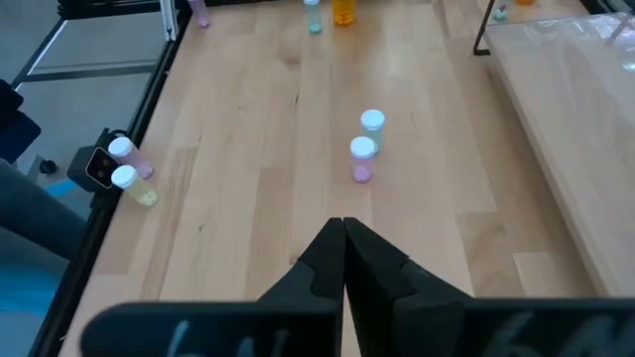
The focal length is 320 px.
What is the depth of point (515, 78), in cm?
40.2
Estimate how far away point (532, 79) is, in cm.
39.9
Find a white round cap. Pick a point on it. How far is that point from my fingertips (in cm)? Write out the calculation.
Where the fingertips would meet: at (347, 229), depth ~ 10.9 cm
White round cap: at (124, 177), depth ~ 36.6 cm
Forward = object depth - fingertip depth = 36.6 - 10.9 = 25.7 cm
Right of the fingertips ~ -23.3 cm
Down from the fingertips ~ -1.6 cm
Distance = sqrt(forward**2 + right**2 + down**2) = sqrt(25.7**2 + (-23.3)**2 + (-1.6)**2) = 34.7 cm
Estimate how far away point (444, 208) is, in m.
0.366
